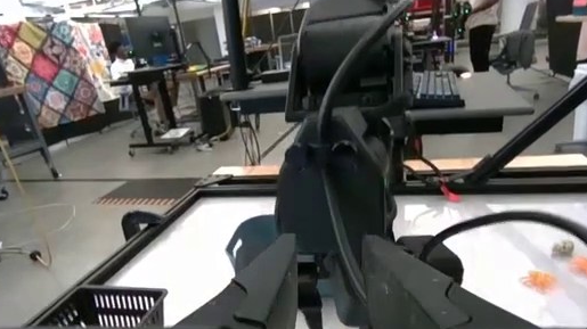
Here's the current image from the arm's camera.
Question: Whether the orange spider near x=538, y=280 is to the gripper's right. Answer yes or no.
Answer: Yes

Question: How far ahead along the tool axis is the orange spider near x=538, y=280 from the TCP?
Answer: Approximately 237 mm

